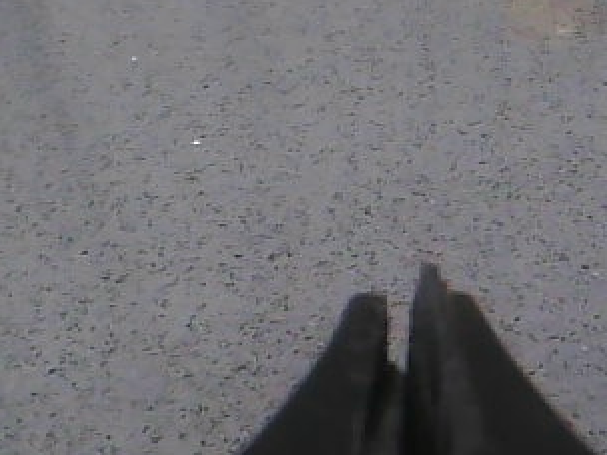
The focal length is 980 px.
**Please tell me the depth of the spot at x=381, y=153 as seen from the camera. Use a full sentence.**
From the lens, the spot at x=381, y=153 is about 44.3 centimetres away.

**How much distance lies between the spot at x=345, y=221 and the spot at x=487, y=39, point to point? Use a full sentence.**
The distance of the spot at x=345, y=221 from the spot at x=487, y=39 is about 16.8 centimetres.

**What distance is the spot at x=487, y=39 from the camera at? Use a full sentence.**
The z-distance from the camera to the spot at x=487, y=39 is 51.5 centimetres.

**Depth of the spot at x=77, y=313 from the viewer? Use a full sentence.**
The distance between the lens and the spot at x=77, y=313 is 38.6 centimetres.

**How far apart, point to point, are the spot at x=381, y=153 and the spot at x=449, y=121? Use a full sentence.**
The spot at x=381, y=153 and the spot at x=449, y=121 sit about 3.9 centimetres from each other.

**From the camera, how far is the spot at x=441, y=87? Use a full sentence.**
The spot at x=441, y=87 appears at a camera distance of 48.2 centimetres.

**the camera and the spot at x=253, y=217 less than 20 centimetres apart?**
no

